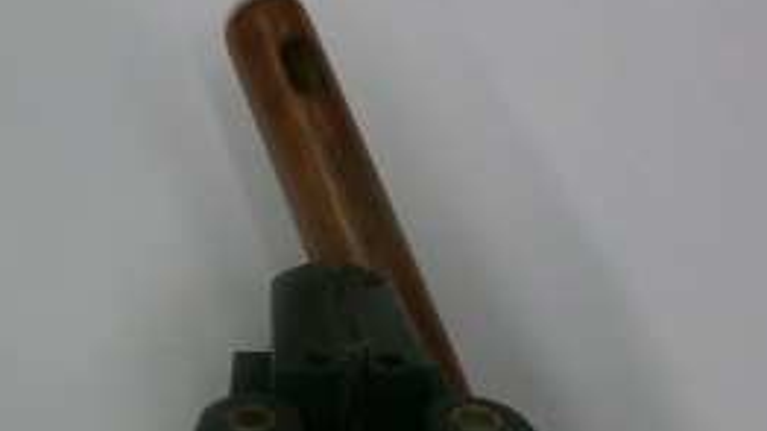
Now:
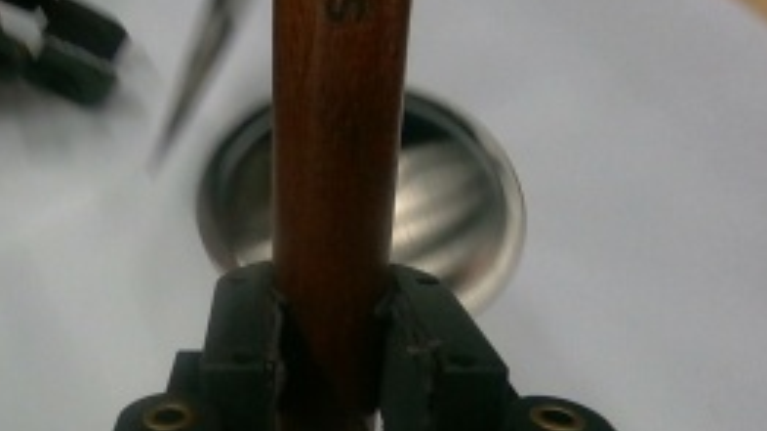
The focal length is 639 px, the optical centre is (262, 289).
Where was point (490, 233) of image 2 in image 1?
out of view
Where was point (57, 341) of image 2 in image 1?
out of view
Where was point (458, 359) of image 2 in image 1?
on the gripper
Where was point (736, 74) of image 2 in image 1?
out of view
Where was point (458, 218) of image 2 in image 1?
out of view
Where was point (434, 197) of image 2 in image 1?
out of view
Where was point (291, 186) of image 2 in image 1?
moved
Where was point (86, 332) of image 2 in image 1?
out of view
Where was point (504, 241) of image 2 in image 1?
out of view
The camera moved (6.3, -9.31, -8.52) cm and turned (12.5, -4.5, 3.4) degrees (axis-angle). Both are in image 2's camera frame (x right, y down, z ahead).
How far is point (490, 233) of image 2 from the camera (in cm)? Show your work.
Match in image 1: out of view, so can't triangulate
Depth ≈ 27.9 cm
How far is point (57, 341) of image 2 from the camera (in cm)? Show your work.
Match in image 1: out of view, so can't triangulate
Depth ≈ 26.6 cm
